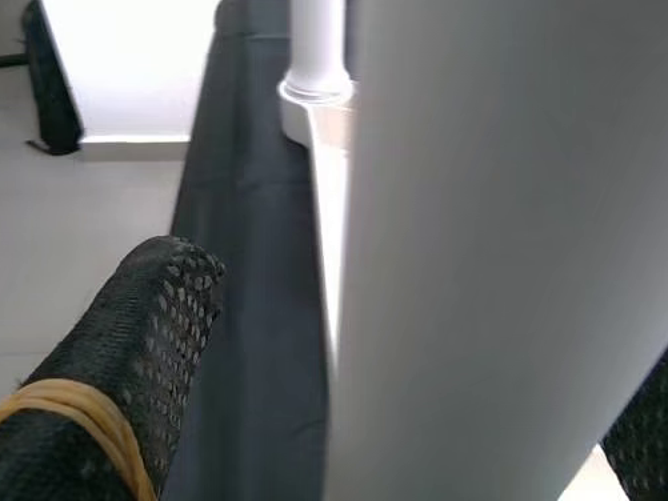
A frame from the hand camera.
Query: Measure the straight-line distance from the point at <134, 456> to the point at <56, 409>. I need it in centimeters. Format: JSON
Result: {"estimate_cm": 1.0}
Query: Please report the distance between the lens and the point at <263, 243>. I need it in centimeters. Format: JSON
Result: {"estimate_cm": 31.0}
Query: Which one is closer up, the point at <56, 409> or the point at <202, 212>? Format: JSON
Result: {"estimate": "point at <56, 409>"}
Query: How much is the distance from the point at <554, 163> to the point at <263, 243>? I need it in centimeters. Format: JSON
Result: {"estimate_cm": 26.7}
Query: Can you tell if the point at <554, 163> is closer to the camera than the point at <267, 240>? Format: JSON
Result: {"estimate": true}
